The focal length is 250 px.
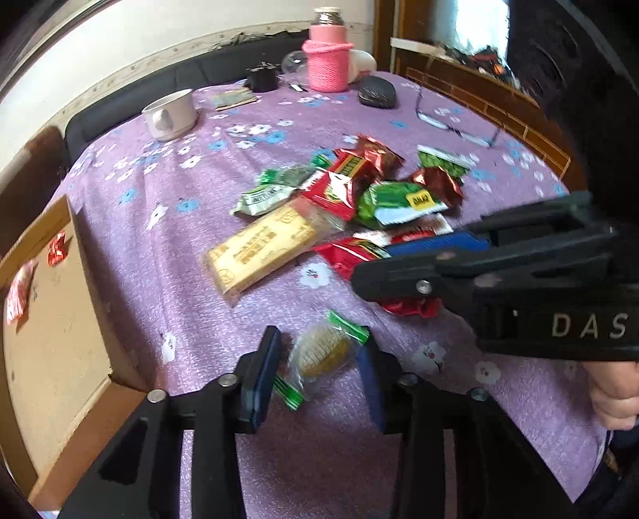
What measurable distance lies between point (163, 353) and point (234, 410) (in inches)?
3.27

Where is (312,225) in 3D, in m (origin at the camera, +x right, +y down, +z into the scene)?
(-0.004, -0.027, 0.154)

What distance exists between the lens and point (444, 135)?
28.3 centimetres

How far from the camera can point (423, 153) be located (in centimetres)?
18.6

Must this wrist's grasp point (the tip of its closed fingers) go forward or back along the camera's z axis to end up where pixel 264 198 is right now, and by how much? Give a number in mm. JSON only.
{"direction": "forward", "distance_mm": 40}

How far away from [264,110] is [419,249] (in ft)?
1.136

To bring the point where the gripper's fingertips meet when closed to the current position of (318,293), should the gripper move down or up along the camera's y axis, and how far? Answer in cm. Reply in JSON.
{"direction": "up", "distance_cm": 2.0}

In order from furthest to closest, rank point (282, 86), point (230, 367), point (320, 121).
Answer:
point (282, 86) → point (320, 121) → point (230, 367)

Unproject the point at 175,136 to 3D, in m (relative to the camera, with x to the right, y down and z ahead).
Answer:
(-0.219, -0.203, 0.291)

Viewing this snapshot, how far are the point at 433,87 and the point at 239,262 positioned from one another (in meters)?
1.299

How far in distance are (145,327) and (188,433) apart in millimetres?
74

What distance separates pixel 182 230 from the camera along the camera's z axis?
173 mm

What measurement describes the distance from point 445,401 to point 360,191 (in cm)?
13.7

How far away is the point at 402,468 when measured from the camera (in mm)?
43

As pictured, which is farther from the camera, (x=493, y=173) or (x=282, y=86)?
(x=282, y=86)

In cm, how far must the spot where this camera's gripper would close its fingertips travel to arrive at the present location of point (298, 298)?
2.4

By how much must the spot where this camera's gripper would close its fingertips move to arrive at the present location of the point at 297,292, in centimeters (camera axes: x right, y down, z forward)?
(-1.2, -2.1, 1.4)

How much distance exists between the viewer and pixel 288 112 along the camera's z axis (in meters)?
0.310

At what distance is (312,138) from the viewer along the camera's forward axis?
25.5 centimetres

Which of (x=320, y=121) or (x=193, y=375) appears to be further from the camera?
(x=320, y=121)

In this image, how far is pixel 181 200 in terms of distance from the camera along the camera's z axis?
0.640 feet

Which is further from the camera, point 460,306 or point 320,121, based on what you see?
point 320,121

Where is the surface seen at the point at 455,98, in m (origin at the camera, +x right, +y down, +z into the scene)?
(0.618, -0.762, 0.776)

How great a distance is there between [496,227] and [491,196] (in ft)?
0.518

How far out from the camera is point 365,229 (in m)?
0.168

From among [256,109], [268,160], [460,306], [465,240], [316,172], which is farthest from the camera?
[256,109]

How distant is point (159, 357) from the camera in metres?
0.117
